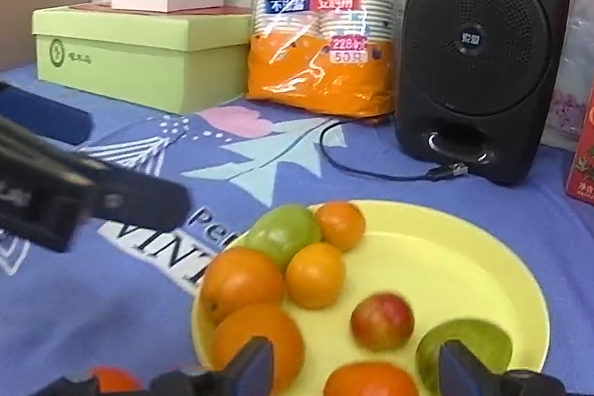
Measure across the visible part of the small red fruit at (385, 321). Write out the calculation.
Real span: about 3.1 cm
Endpoints: (351, 325), (414, 318)
Span in pixels = sqrt((414 - 351)^2 + (325 - 318)^2) = 63 px
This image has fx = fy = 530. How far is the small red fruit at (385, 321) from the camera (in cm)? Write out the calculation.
Depth = focal length * real span / span in pixels = 530 * 3.1 / 63 = 26.1 cm
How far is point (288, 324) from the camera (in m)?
0.227
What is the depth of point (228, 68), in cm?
50.4
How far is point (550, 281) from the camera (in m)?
0.304
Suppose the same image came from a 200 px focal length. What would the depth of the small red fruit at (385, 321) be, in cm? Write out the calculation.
Depth = focal length * real span / span in pixels = 200 * 3.1 / 63 = 9.8 cm
